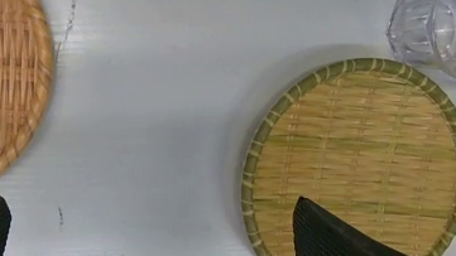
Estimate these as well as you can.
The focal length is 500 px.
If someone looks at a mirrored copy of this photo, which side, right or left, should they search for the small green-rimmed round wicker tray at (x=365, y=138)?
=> left
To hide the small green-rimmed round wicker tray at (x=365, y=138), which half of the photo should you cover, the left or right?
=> right
